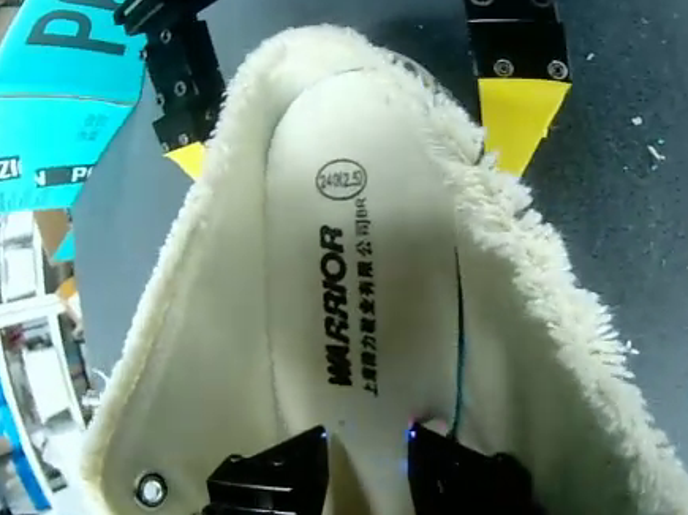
Depth-wise, of point (456, 70) and point (486, 460), the nearer is point (486, 460).
The insole at (358, 239) appears at a camera distance of 9.2cm.
From the lens, point (309, 75) is about 8.7cm away.
Judging by eye, point (595, 122) is 7.4cm from the camera.
Point (478, 365) has a depth from the camera of 8.3cm.
The estimated distance from the insole at (358, 239) to point (355, 504) is 9.5cm.
The 3D distance between point (486, 460) and point (309, 75) comes to 11.8cm.
